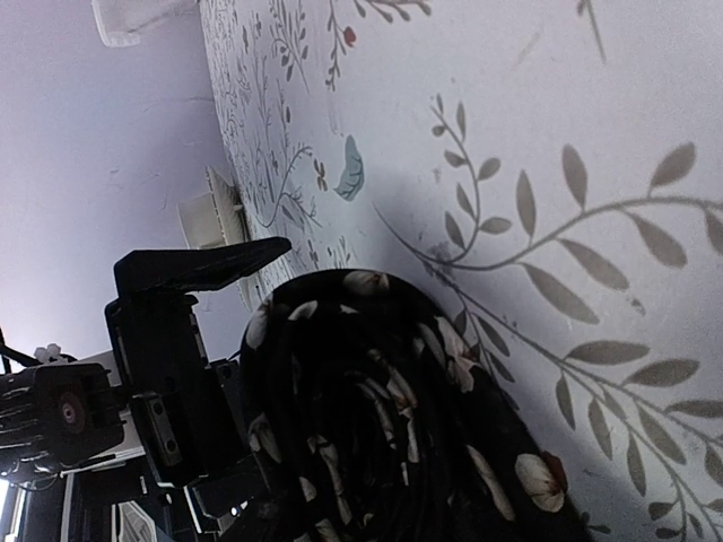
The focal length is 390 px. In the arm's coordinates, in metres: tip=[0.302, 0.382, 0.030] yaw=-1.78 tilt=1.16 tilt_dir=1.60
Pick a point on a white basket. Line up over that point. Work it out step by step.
White basket: at (124, 22)
Where the gripper would land: (438, 433)
Offset right in the image ~ -0.344 m
Offset up in the image ~ 0.124 m
Image right, in the arm's axes = (cos(yaw), sin(yaw)) = (cos(-1.78), sin(-1.78)) = (-0.208, -0.978)
Image up, in the arm's axes = (-sin(yaw), cos(yaw)) = (0.978, -0.208)
Move = offset right * image right + offset up * image up = -0.344 * (-0.208, -0.978) + 0.124 * (0.978, -0.208) = (0.193, 0.311) m
Goal = tip + move = (0.302, 0.382) + (0.193, 0.311) = (0.495, 0.693) m
Length of the move = sqrt(0.193**2 + 0.311**2) = 0.366 m
Lined up before the move (within 0.02 m)? 0.366 >= 0.02, so no
